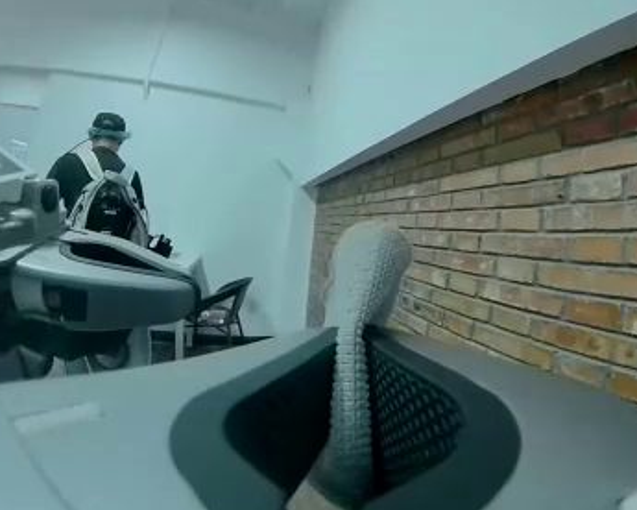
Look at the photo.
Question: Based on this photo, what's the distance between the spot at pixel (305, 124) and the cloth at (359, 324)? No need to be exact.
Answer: Around 2.5 m.

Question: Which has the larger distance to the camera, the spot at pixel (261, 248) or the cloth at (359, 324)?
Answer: The spot at pixel (261, 248).

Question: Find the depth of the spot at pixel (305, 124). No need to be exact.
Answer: Around 2.3 m.

